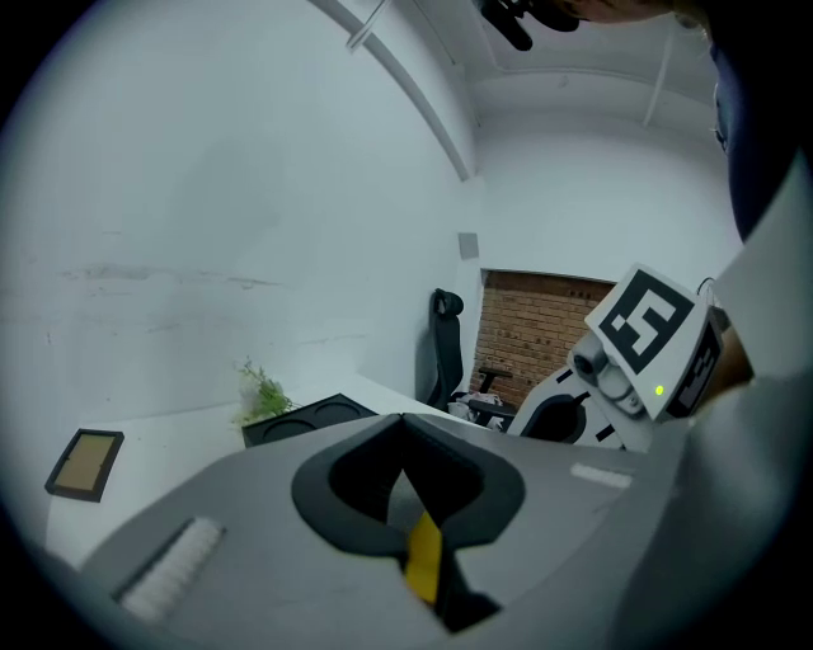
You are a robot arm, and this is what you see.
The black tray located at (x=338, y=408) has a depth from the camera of 32.8 centimetres.
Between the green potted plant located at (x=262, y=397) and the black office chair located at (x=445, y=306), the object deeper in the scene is the black office chair.
